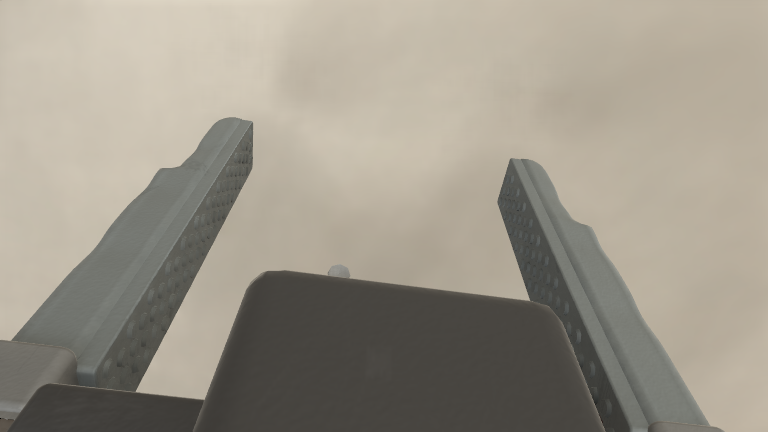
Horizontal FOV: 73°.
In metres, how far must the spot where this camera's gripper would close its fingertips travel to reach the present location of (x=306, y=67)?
0.048

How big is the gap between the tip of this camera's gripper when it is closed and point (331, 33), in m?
0.048

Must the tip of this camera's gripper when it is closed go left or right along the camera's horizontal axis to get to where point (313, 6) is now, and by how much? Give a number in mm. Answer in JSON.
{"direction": "left", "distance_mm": 22}

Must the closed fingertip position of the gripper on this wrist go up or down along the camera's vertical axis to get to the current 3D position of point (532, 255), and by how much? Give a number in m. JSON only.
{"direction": "down", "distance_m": 0.027}

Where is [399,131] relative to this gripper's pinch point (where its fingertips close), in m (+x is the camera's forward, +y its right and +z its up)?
(0.035, 0.007, 0.016)

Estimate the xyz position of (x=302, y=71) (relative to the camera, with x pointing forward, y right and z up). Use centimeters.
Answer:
(18.6, -2.9, 5.2)

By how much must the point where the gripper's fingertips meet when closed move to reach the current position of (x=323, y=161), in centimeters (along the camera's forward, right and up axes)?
(4.7, -2.4, 0.5)

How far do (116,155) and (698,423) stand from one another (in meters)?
0.217

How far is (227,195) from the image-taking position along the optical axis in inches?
5.52

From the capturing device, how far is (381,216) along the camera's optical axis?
236 millimetres

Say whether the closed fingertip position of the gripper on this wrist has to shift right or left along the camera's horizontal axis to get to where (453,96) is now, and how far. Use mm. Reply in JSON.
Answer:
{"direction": "right", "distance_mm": 27}

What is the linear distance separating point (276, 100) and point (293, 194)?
48mm

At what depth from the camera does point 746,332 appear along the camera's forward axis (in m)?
0.290

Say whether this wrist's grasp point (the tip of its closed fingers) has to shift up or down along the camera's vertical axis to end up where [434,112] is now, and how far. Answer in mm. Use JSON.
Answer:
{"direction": "up", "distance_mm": 22}

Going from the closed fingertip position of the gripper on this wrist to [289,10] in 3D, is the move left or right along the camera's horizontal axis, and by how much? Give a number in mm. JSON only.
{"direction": "left", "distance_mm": 30}

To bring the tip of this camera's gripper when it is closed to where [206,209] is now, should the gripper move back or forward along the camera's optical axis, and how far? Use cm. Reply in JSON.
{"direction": "back", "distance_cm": 4.6}

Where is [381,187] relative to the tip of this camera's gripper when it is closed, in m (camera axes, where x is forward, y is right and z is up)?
(0.056, 0.000, -0.005)

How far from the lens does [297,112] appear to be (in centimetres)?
19.8

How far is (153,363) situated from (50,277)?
0.092 m

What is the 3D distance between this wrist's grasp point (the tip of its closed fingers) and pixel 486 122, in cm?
5.4
